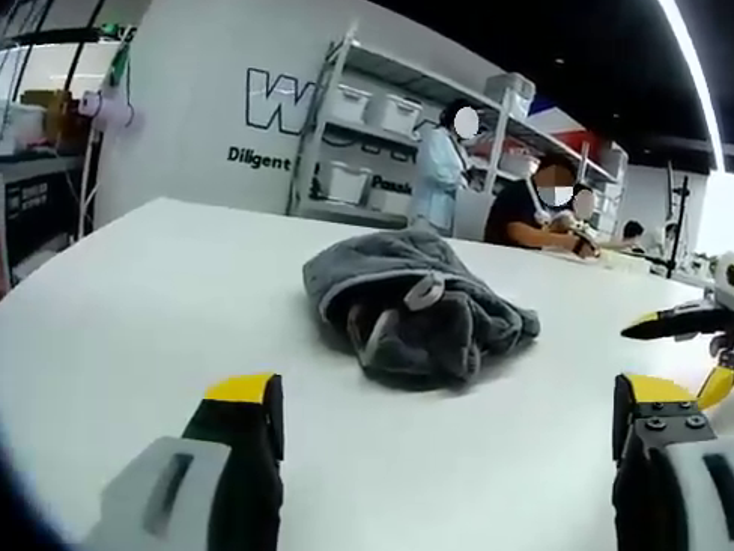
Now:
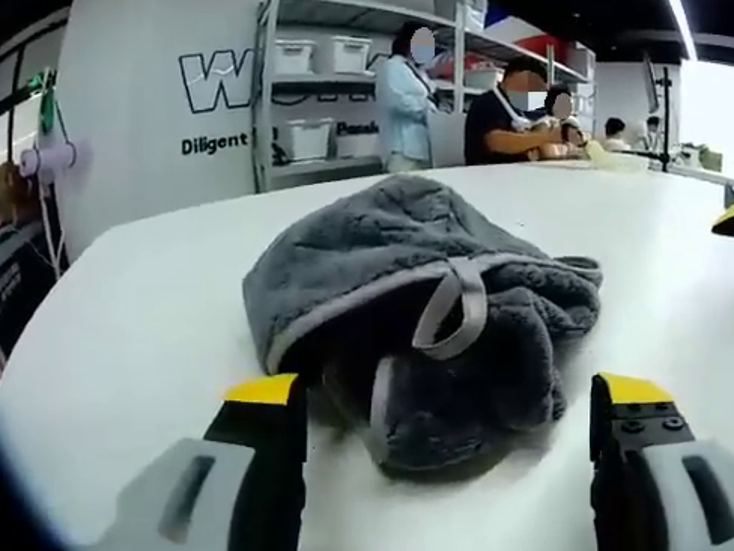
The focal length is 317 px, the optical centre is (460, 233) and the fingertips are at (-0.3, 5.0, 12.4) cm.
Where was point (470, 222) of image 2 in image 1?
[453, 265]
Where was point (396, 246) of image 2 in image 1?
[407, 259]
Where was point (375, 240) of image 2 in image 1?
[396, 254]
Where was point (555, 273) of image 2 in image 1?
[489, 295]
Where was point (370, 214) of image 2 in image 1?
[396, 242]
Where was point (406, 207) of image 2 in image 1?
[417, 245]
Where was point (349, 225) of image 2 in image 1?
[383, 245]
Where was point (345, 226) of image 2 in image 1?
[381, 245]
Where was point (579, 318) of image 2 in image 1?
[500, 326]
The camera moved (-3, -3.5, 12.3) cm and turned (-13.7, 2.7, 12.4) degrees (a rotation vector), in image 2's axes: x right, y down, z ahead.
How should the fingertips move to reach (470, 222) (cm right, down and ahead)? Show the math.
Match in image 1: (453, 265)
Lens distortion: small
Corrected for the turn = (453, 265) rotated by (13.7, -2.7, -12.4) degrees = (437, 192)
Shift in x = 437 − 470 = -33 px
Pixels from centre = 437 − 460 = -23 px
Depth = (focal length × move right − pixels from centre × move ahead) / shift = (317 × (-3) − (-23) × 12.3) / (-33) = (-951 − (-282.9)) / (-33) = -668.1 / (-33) = 20.2 cm
Right of the camera = (x − centre x) × depth / focal length = (470 − 460) × 20.2 / 317 = 0.6 cm
Down from the camera = (y − centre y) × depth / focal length = (222 − 233) × 20.2 / 317 = -0.7 cm
Offset = (right, down, depth) − fingertips = (0.6, -0.7, 20.2) − (-0.3, 5.0, 12.4) = (0.9, -5.7, 7.8) cm
Between the fingers? no
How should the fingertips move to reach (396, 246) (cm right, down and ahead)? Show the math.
Match in image 1: (407, 259)
Lens distortion: small
Corrected for the turn = (407, 259) rotated by (13.7, -2.7, -12.4) degrees = (390, 196)
Shift in y = 196 − 246 = -50 px
Pixels from centre = 196 − 233 = -37 px
Depth = (focal length × move down − pixels from centre × move ahead) / shift = (317 × (-3.5) − (-37) × 12.3) / (-50) = (-1109.5 − (-455.1)) / (-50) = -654.4 / (-50) = 13.1 cm
Right of the camera = (x − centre x) × depth / focal length = (396 − 460) × 13.1 / 317 = -2.6 cm
Down from the camera = (y − centre y) × depth / focal length = (246 − 233) × 13.1 / 317 = 0.5 cm
Offset = (right, down, depth) − fingertips = (-2.6, 0.5, 13.1) − (-0.3, 5.0, 12.4) = (-2.3, -4.5, 0.7) cm
Between the fingers? no
